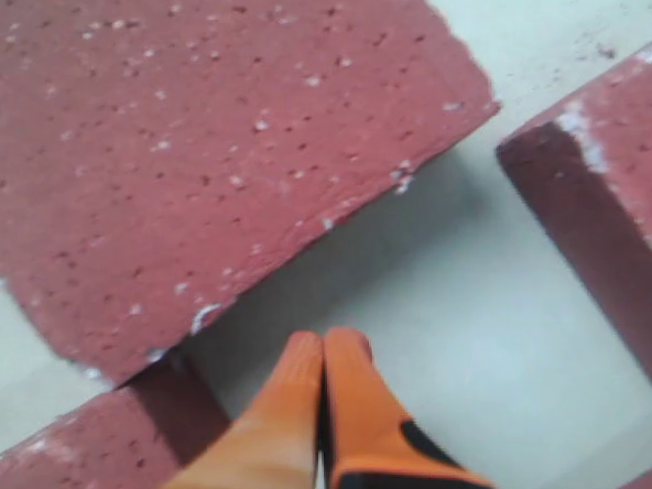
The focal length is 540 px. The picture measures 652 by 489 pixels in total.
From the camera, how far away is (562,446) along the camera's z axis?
0.17m

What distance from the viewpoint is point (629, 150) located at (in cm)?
12.2

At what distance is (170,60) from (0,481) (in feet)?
0.33

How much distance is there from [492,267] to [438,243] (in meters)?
0.02

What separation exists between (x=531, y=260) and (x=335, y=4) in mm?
98

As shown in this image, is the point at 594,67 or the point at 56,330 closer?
the point at 56,330

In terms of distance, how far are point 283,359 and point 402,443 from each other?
31 millimetres

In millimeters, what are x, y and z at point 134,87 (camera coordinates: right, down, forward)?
(-43, -35, 122)

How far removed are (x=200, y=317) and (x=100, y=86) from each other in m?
0.06

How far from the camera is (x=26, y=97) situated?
122 mm

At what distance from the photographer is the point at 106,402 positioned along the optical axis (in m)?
0.12

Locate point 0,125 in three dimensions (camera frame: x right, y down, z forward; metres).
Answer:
(-0.073, -0.027, 0.122)

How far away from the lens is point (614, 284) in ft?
0.50

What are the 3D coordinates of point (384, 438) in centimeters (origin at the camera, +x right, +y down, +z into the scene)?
(0.8, 2.7, 7.7)

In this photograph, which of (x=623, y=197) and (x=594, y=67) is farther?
(x=594, y=67)

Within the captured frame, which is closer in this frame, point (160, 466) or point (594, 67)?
point (160, 466)

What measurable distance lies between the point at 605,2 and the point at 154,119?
14.3 centimetres

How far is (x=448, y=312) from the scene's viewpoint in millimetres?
169

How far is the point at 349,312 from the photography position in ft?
0.55

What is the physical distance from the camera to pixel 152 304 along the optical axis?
12.1 cm

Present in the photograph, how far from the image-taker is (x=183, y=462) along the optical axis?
0.418 feet
